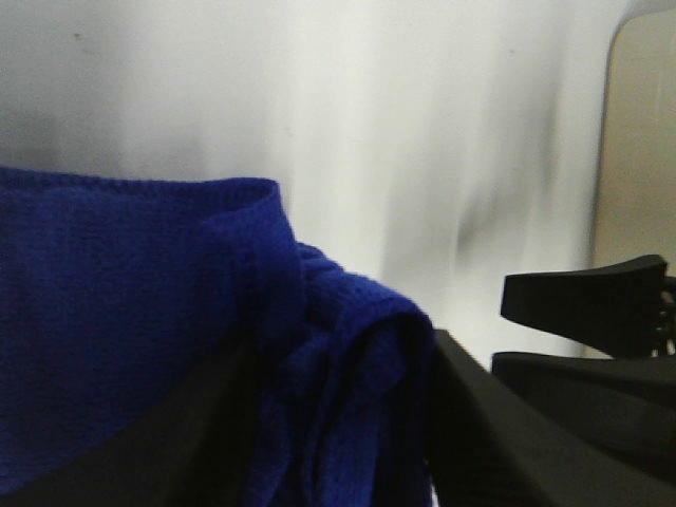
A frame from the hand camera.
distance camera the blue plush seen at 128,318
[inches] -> 4.6 in from the camera.
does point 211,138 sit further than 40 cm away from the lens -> Nope
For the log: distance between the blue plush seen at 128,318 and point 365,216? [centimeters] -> Looks like 14.5 cm.
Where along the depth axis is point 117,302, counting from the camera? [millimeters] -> It's 115 mm away.
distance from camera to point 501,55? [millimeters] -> It's about 299 mm away.
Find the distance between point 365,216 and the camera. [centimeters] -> It's about 24.5 cm away.
